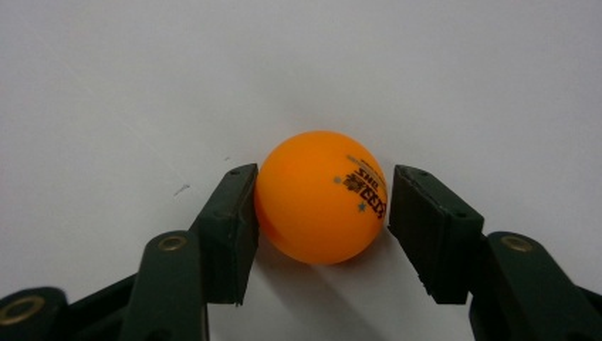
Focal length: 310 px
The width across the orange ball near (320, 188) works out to 3.2 cm.
